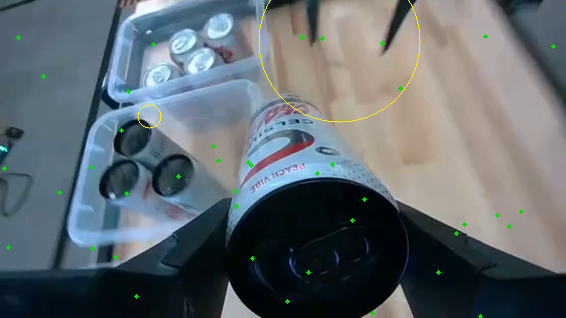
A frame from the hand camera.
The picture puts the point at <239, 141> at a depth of 52.5 cm.
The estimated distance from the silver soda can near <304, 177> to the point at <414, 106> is 45.8 cm.
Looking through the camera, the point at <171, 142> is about 41.2 cm away.
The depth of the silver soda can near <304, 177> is 7.9 cm.
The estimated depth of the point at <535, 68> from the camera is 45.3 cm.
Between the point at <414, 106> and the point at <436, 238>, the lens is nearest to the point at <436, 238>.
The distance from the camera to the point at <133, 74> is 48.0 cm.
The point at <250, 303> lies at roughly 8.6 cm from the camera.
